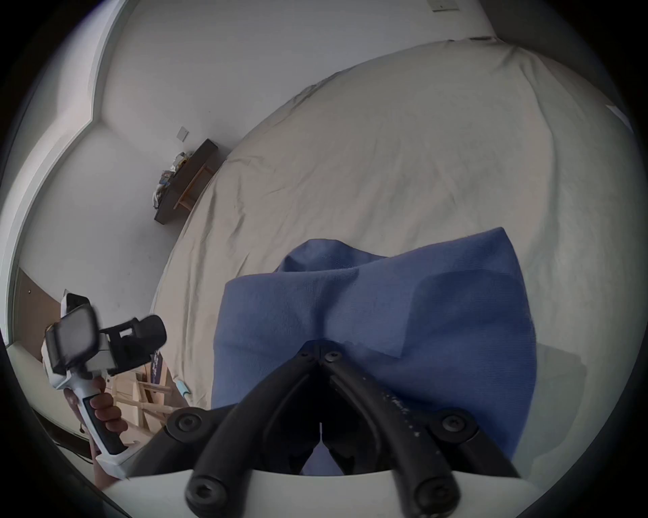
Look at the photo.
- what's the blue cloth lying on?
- a big beige sheet
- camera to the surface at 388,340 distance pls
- 3.9 in
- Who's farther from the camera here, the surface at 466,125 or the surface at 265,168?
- the surface at 265,168
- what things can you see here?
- a blue cloth, a beige sheet, black gripper jaws, a hand holding a white and black device, a dark wooden piece of furniture and pale walls.
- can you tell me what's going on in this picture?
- a black gripper is over a folded blue cloth on a sheet-covered surface, while a hand holds another gripper device off to the left.
